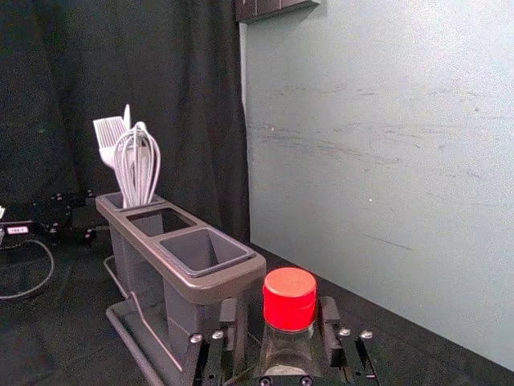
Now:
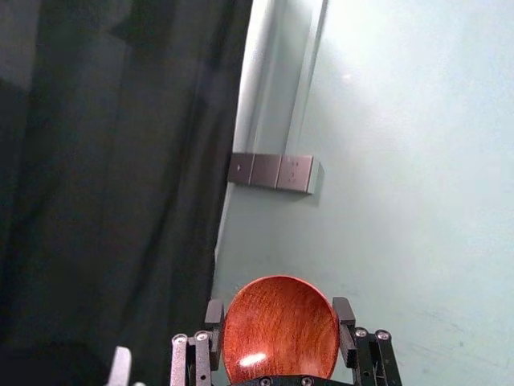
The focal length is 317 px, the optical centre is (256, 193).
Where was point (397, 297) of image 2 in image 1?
[411, 82]
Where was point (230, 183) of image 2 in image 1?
[241, 24]
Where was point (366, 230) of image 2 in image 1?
[376, 22]
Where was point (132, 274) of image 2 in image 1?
[171, 129]
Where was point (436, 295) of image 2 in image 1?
[450, 66]
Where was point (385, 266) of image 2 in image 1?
[397, 54]
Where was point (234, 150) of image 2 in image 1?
out of view
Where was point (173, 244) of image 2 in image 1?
[201, 96]
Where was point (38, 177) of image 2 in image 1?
[61, 46]
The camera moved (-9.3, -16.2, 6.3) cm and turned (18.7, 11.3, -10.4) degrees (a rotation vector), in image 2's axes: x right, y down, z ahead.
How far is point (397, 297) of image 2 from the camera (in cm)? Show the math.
Same point in image 1: (411, 82)
Lens distortion: small
Corrected for the turn = (411, 82) rotated by (-18.7, -11.3, 10.4) degrees = (341, 214)
Disparity in y = 214 - 297 = -83 px
Pixels from centre = 214 - 193 = 21 px
Depth = (focal length * move down - pixels from centre * move ahead) / disparity = (317 * (-16.2) - 21 * 6.3) / (-83) = (-5135.4 - 132.3) / (-83) = -5267.7 / (-83) = 63.5 cm
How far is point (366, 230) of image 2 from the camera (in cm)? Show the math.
Same point in image 1: (376, 22)
Lens distortion: small
Corrected for the turn = (376, 22) rotated by (-18.7, -11.3, 10.4) degrees = (316, 159)
Disparity in y = 159 - 230 = -71 px
Pixels from centre = 159 - 193 = -34 px
Depth = (focal length * move down - pixels from centre * move ahead) / disparity = (317 * (-16.2) - (-34) * 6.3) / (-71) = (-5135.4 - (-214.2)) / (-71) = -4921.2 / (-71) = 69.3 cm
